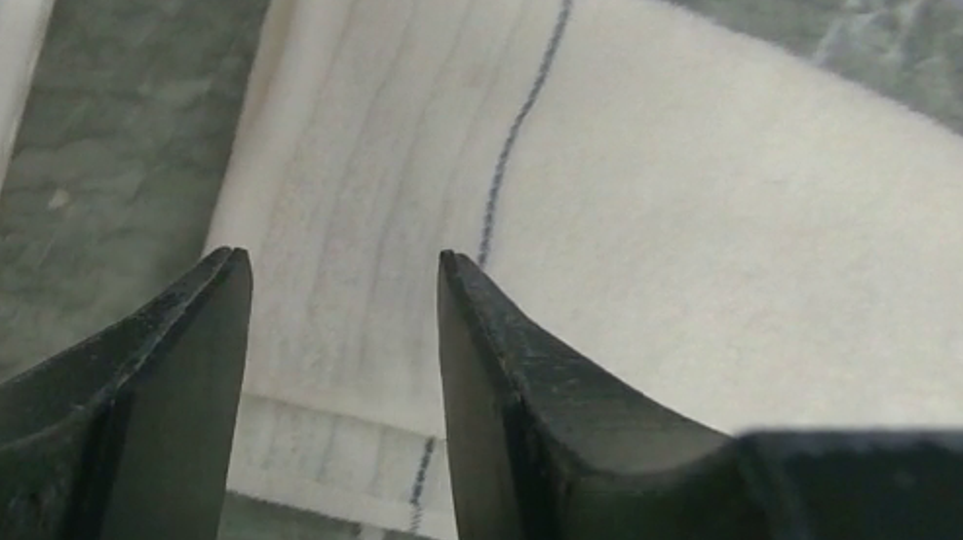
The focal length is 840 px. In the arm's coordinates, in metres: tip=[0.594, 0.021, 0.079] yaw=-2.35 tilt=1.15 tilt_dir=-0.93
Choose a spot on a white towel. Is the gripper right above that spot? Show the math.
White towel: pixel (794, 258)
Going straight down, the gripper lands at: (267, 298)
Gap right in the picture ≈ 0.168 m
Gap up in the picture ≈ 0.019 m
Picture right, in the arm's axes = (cos(yaw), sin(yaw)) = (cos(-2.35), sin(-2.35)) = (-0.703, -0.711)
Picture up, in the arm's axes = (-sin(yaw), cos(yaw)) = (0.711, -0.703)
Move = gap right × picture right + gap up × picture up = 0.168 × (-0.703, -0.711) + 0.019 × (0.711, -0.703) = (-0.105, -0.133) m
Goal = tip + move = (0.594, 0.021) + (-0.105, -0.133) = (0.489, -0.112) m
Distance to move = √((-0.105)² + (-0.133)²) = 0.169 m
Lined up (within 0.02 m)? 0.169 ≥ 0.02, so no
